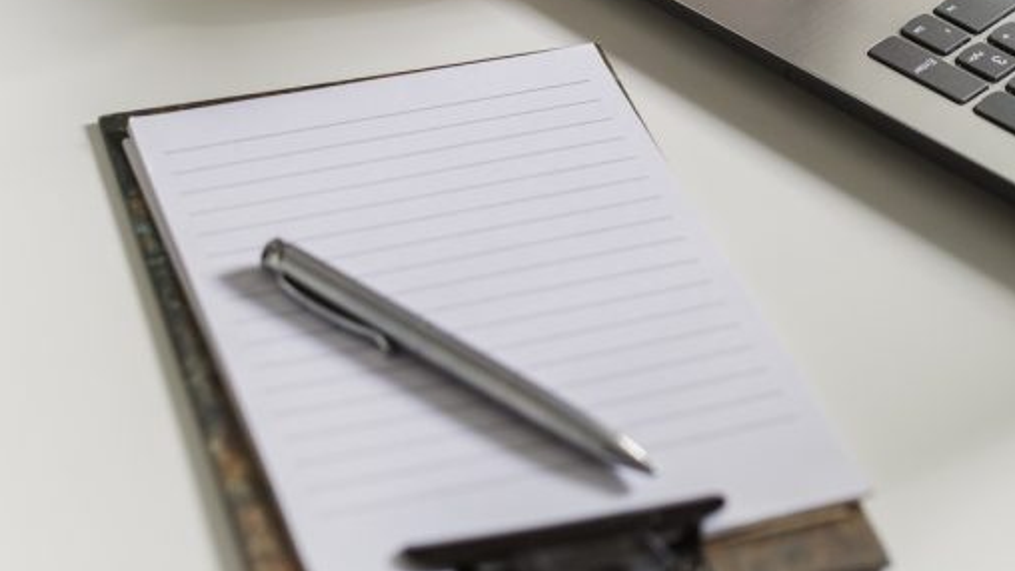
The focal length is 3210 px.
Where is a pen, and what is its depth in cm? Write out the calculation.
Location: (440, 354)
Endpoints: (260, 254), (652, 470)
Size in the image = sqrt((652 - 260)^2 + (470 - 254)^2) = 448 px
Actual size ≈ 11.2 cm
Depth = focal length * actual size / size in the image = 3210 * 11.2 / 448 = 80.2 cm
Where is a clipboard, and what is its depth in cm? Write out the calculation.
Location: (494, 550)
Endpoints: (170, 346), (878, 568)
Size in the image = sqrt((878 - 170)^2 + (568 - 346)^2) = 742 px
Actual size ≈ 17.7 cm
Depth = focal length * actual size / size in the image = 3210 * 17.7 / 742 = 76.6 cm
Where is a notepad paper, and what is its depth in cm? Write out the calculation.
Location: (494, 274)
Endpoints: (134, 160), (860, 478)
Size in the image = sqrt((860 - 134)^2 + (478 - 160)^2) = 793 px
Actual size ≈ 20.5 cm
Depth = focal length * actual size / size in the image = 3210 * 20.5 / 793 = 83.0 cm
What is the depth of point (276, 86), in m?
0.915
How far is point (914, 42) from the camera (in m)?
0.916
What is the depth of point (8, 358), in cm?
81.8
